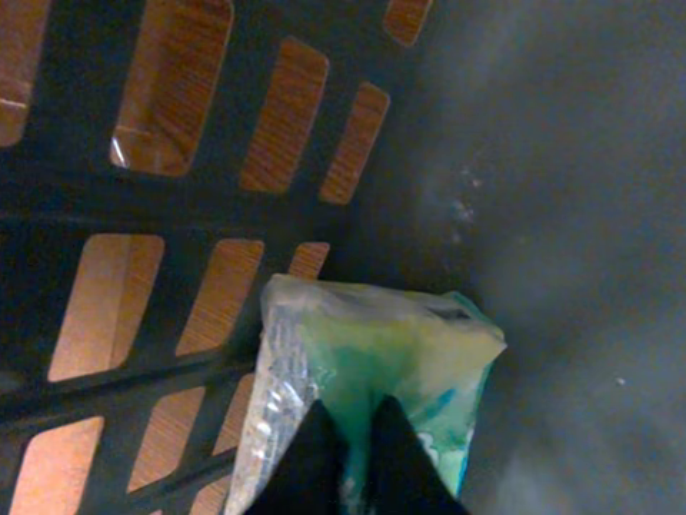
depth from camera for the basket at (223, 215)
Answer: 9.0 centimetres or so.
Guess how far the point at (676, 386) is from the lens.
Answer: Roughly 9.2 centimetres.
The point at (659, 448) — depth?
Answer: The camera is 9.4 centimetres from the point at (659, 448).
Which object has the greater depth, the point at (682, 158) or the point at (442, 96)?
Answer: The point at (442, 96) is further.
